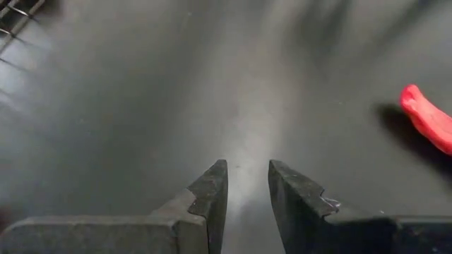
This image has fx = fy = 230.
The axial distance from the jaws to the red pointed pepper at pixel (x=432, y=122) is 13.0 centimeters.
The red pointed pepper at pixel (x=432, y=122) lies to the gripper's right.
